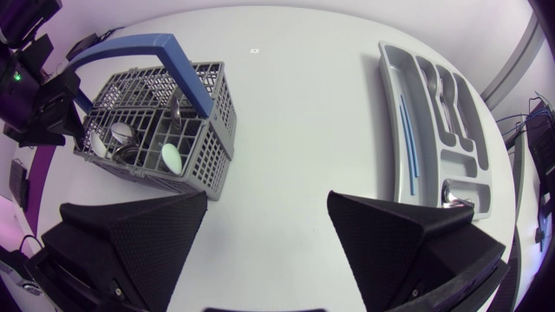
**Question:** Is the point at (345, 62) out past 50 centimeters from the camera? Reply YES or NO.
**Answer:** NO.

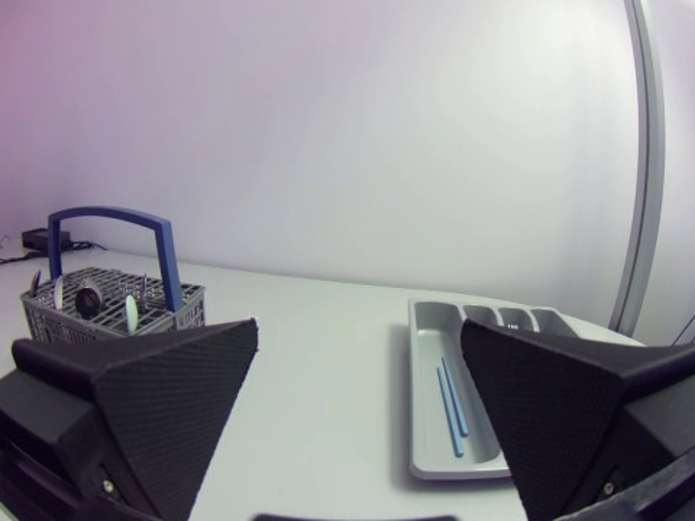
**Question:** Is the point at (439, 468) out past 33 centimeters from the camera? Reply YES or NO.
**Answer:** NO.

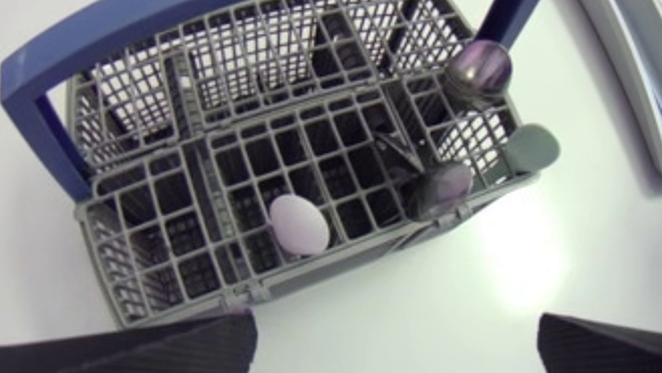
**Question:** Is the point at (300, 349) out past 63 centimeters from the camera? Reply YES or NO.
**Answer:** NO.

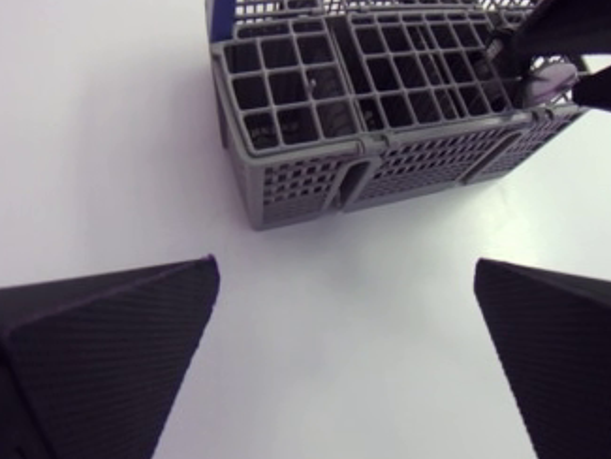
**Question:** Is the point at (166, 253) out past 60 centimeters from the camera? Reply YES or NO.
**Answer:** NO.

